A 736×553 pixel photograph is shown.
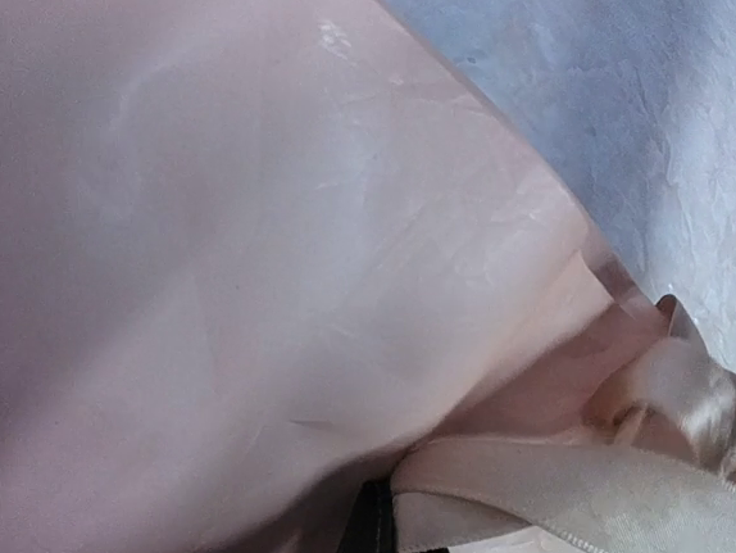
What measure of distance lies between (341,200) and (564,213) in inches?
3.21

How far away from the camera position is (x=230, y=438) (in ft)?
0.333

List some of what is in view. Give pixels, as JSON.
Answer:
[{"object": "ribbon", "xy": [589, 499]}]

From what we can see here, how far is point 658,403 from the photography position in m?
0.116

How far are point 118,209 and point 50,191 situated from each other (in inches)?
0.89

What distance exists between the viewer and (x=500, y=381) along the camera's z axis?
12.1 centimetres

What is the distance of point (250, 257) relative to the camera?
120mm

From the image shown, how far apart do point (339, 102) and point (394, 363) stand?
8.4 cm

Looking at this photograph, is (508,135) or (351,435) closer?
(351,435)

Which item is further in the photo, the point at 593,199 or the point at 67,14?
the point at 593,199

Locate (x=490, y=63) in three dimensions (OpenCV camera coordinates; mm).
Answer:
(46, -82, 157)

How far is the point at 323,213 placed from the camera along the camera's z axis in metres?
0.130

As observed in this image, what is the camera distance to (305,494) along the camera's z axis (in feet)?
0.327

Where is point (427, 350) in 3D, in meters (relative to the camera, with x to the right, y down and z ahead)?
(0.016, 0.020, 0.119)

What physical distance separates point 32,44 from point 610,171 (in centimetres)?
22.7

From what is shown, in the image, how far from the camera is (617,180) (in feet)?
0.553

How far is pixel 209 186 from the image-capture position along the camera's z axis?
0.123 metres

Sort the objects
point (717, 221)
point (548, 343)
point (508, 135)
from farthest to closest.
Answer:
point (717, 221)
point (508, 135)
point (548, 343)
